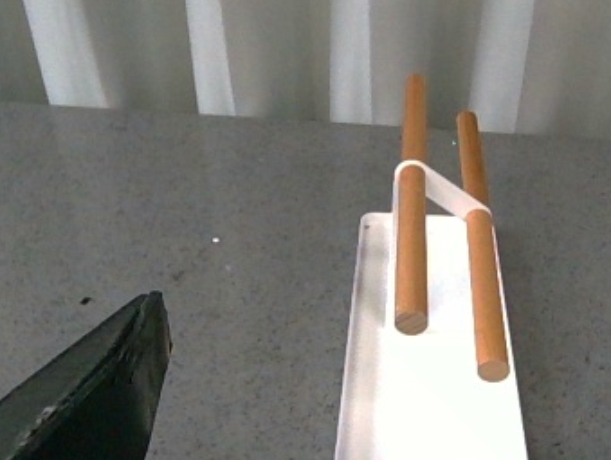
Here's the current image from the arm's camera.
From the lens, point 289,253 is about 57 centimetres away.
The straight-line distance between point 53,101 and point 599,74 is 58 centimetres.
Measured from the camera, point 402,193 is 39 centimetres away.
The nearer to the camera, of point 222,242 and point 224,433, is point 224,433.
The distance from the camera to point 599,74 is 69 centimetres.
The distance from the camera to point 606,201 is 63 centimetres.
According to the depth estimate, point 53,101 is 80 centimetres from the camera.
